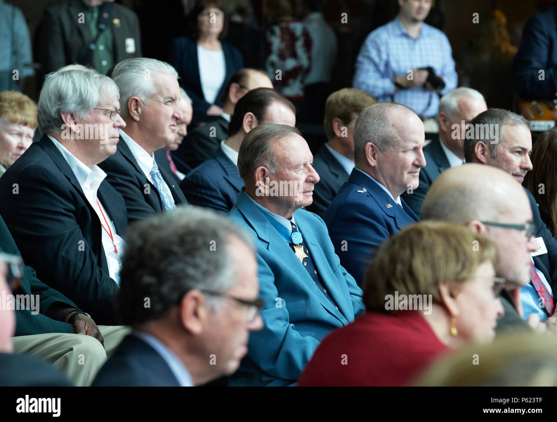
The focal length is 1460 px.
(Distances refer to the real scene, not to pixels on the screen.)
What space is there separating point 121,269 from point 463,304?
3.22 feet

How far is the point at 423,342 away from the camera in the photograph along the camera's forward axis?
350cm

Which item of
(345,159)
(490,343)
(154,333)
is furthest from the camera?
(345,159)

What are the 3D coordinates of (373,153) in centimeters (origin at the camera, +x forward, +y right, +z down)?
(732, 47, -29)

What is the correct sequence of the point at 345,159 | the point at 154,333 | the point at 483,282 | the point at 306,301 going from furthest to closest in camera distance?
the point at 345,159
the point at 306,301
the point at 483,282
the point at 154,333

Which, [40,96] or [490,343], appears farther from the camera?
[40,96]

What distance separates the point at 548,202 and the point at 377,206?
1.83 meters

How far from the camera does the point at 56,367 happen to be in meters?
4.89

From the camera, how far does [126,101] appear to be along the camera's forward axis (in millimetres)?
7730

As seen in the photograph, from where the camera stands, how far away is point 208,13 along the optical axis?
40.1 ft

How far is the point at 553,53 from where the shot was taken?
11.8 m

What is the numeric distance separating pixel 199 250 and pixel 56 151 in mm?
3334

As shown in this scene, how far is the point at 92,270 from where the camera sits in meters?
5.91

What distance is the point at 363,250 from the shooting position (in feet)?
21.9

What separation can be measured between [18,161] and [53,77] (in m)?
0.62

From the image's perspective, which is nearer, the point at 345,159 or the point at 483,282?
the point at 483,282

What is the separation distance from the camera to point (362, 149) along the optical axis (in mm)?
7378

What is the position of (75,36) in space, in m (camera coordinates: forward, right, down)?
(10.93, -1.52, -1.30)

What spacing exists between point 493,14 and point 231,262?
12969 mm

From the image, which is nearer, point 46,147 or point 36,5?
point 46,147

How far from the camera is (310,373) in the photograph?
3668mm

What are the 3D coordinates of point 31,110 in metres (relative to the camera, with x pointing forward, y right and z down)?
(8.31, -1.40, -0.57)
